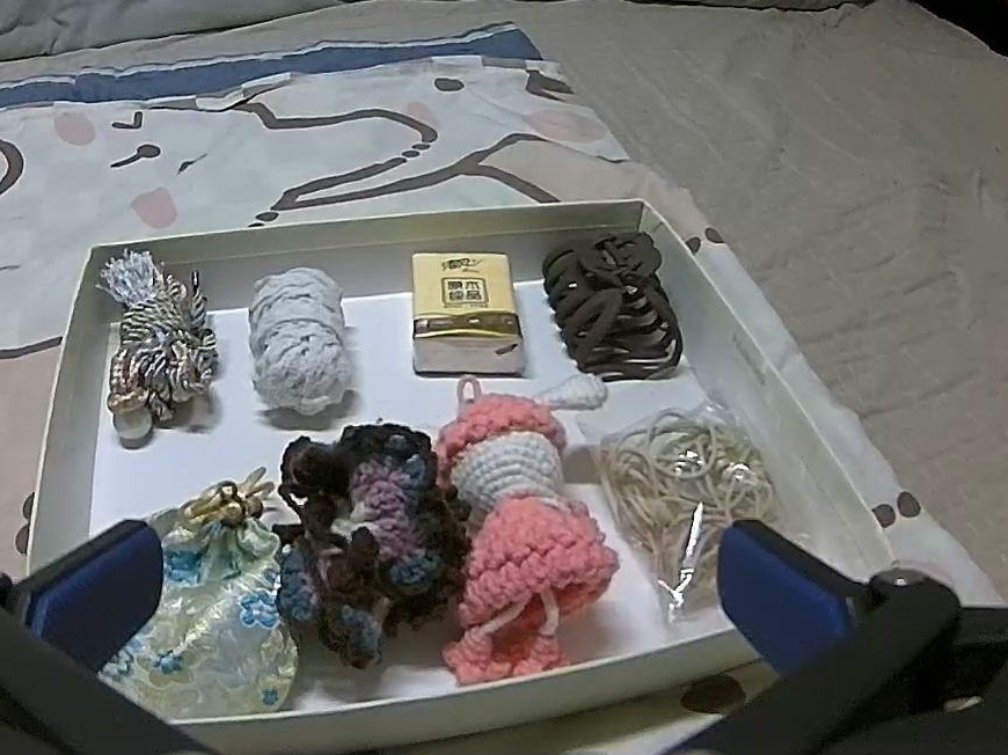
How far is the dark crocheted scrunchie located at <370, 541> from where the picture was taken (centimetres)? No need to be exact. 28 centimetres
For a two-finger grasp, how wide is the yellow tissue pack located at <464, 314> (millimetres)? 53 millimetres
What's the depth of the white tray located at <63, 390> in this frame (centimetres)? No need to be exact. 36 centimetres
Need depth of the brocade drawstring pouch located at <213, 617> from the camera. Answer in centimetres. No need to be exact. 29 centimetres
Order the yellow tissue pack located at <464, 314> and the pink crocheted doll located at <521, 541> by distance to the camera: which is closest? The pink crocheted doll
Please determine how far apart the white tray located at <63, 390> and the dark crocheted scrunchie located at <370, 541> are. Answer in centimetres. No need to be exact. 17 centimetres
